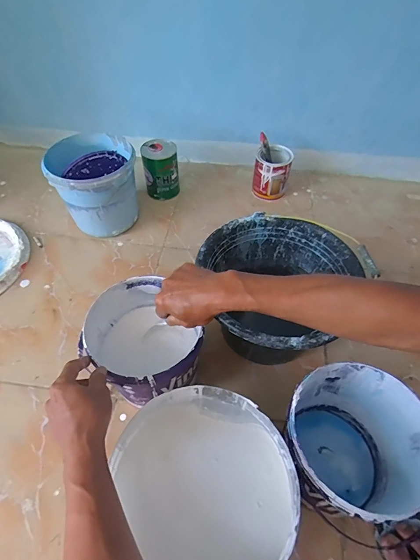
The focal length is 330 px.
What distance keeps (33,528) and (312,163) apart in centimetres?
110.6

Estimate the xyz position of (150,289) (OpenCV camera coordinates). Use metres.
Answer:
(-0.109, 0.018, 0.600)

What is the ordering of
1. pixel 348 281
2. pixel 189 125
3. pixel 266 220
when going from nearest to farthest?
pixel 348 281
pixel 266 220
pixel 189 125

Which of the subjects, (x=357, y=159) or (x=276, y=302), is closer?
(x=276, y=302)

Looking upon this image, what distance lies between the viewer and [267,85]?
923 mm

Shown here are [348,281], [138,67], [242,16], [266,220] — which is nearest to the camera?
[348,281]

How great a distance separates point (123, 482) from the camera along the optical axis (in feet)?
1.509

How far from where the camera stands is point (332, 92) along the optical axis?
86.1 cm

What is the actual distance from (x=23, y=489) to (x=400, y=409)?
0.607m

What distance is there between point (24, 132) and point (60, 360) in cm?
85.2

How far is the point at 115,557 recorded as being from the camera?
10.01 inches

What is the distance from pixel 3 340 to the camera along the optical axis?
70.6 cm

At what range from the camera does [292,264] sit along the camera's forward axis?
0.735 meters

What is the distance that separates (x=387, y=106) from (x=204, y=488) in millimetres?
944

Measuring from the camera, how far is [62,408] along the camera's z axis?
14.86 inches

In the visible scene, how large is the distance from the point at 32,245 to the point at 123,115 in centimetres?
50.5

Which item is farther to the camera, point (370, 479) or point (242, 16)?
point (242, 16)

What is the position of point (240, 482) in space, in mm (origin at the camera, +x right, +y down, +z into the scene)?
(43, 286, 468)

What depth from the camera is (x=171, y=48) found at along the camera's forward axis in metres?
0.922

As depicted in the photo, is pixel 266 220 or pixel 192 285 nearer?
pixel 192 285

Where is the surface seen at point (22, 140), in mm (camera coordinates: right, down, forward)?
(-643, -477, 1136)

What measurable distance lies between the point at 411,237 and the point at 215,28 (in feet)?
2.513

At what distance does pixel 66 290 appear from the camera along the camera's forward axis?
2.562 feet
